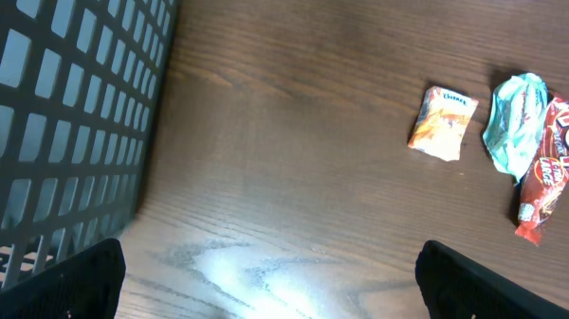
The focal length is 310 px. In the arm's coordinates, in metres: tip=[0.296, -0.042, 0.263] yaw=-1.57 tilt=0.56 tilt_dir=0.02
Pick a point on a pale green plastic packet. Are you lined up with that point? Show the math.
Pale green plastic packet: at (515, 129)
Spot straight below the gripper: (269, 202)
Offset right in the image ≈ 0.264 m
Offset up in the image ≈ 0.084 m
Image right, in the arm's axes = (cos(yaw), sin(yaw)) = (cos(-1.57), sin(-1.57)) = (0.001, -1.000)
Image up, in the arm's axes = (-sin(yaw), cos(yaw)) = (1.000, 0.001)
Move = offset right × image right + offset up × image up = 0.264 × (0.001, -1.000) + 0.084 × (1.000, 0.001) = (0.084, -0.264) m
Goal = tip + move = (0.296, -0.042) + (0.084, -0.264) = (0.380, -0.306) m
Length of the move = √(0.084² + (-0.264)²) = 0.277 m
Lined up (within 0.02 m)? 0.277 ≥ 0.02, so no
